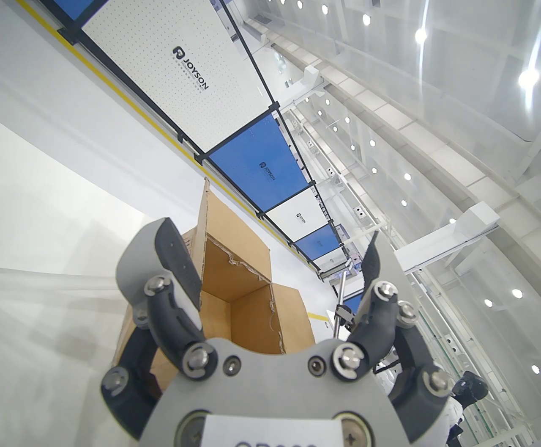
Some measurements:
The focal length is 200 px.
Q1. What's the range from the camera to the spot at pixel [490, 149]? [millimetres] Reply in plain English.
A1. The spot at pixel [490, 149] appears at a camera distance of 5365 millimetres.

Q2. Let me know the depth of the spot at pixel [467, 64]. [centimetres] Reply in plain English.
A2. In camera coordinates, the spot at pixel [467, 64] has a depth of 470 centimetres.

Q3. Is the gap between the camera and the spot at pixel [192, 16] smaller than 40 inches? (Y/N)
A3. N

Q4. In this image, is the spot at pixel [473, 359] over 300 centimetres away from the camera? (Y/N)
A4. Y

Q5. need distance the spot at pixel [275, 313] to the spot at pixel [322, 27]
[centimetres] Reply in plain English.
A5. The distance separating the spot at pixel [275, 313] and the spot at pixel [322, 27] is roughly 1200 centimetres.

